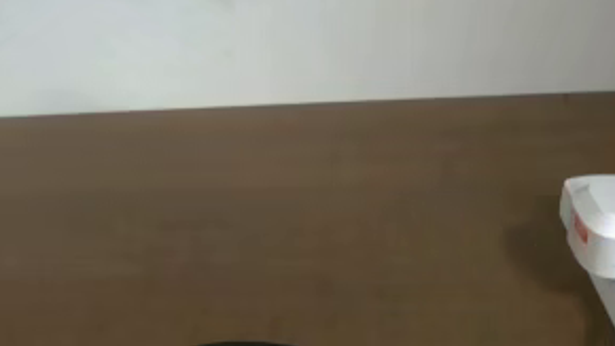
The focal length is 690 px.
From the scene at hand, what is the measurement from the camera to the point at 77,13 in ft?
1.964

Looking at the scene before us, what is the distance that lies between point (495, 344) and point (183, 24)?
38.9 centimetres

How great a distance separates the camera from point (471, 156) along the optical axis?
1.748 ft

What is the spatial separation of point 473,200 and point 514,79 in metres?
0.193

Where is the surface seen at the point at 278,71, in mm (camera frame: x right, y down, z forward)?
(-27, -91, 623)

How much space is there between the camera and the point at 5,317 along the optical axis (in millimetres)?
380

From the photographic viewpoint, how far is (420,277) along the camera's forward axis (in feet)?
1.326

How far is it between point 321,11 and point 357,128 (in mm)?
107

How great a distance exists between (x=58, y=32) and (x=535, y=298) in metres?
0.457

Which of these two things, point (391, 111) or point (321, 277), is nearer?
point (321, 277)

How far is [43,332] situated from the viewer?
0.368 metres

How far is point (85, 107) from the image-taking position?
64.0cm

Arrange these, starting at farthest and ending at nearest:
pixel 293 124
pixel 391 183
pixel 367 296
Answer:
1. pixel 293 124
2. pixel 391 183
3. pixel 367 296

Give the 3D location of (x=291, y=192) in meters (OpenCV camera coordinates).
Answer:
(-0.012, 0.014, 0.497)

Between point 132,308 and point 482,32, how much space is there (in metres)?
0.387

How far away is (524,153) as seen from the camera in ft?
1.748

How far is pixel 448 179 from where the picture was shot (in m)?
0.505

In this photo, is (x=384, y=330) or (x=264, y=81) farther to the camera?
(x=264, y=81)

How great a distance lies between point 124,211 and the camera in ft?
1.578

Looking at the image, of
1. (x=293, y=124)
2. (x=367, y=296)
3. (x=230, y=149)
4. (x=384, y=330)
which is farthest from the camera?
(x=293, y=124)

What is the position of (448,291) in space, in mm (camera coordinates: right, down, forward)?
(77, 66, 392)

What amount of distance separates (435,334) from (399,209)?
0.124m

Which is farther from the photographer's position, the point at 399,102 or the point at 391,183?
the point at 399,102
